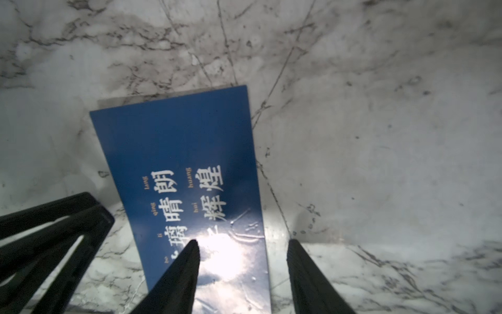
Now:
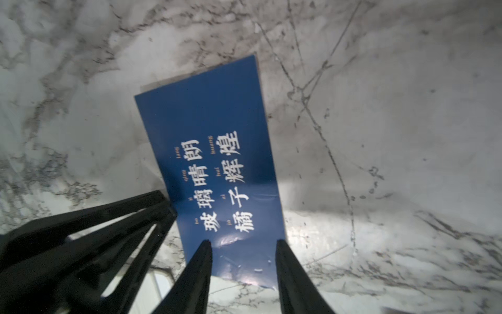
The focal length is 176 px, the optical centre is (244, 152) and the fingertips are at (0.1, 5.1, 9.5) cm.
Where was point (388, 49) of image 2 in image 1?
[320, 96]
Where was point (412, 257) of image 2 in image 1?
[346, 284]
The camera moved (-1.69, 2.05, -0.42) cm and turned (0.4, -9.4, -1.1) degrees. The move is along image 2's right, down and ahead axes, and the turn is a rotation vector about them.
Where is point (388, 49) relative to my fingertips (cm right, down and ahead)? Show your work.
Same point in image 1: (320, 96)
Lens distortion: small
Corrected for the turn = (320, 96) rotated by (-0.4, 9.4, 1.1) degrees = (358, 94)
Disparity in y = 94 - 49 = 45 px
Pixels from centre = 94 - 152 = -58 px
Depth = (focal length · move down - pixels from centre · move ahead) / disparity = (176 · 2.05 - (-58) · (-0.42)) / 45 = (360.8 - 24.36) / 45 = 336.44 / 45 = 7.5 cm
Right of the camera ≈ 6.2 cm
Down from the camera ≈ -4.1 cm
Offset = (right, down, depth) - fingertips = (6.2, -4.1, 7.5) - (0.1, 5.1, 9.5) = (6.1, -9.2, -2.0) cm
Between the fingers? no
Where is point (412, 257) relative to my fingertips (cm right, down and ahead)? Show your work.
Same point in image 1: (346, 284)
Lens distortion: small
Corrected for the turn = (346, 284) rotated by (-0.4, 9.4, 1.1) degrees = (387, 304)
Disparity in y = 304 - 257 = 47 px
Pixels from centre = 304 - 152 = 152 px
Depth = (focal length · move down - pixels from centre · move ahead) / disparity = (176 · 2.05 - 152 · (-0.42)) / 47 = (360.8 - (-63.84)) / 47 = 424.64 / 47 = 9.0 cm
Right of the camera ≈ 8.7 cm
Down from the camera ≈ 5.1 cm
Offset = (right, down, depth) - fingertips = (8.7, 5.1, 9.0) - (0.1, 5.1, 9.5) = (8.6, 0.0, -0.5) cm
Between the fingers? no
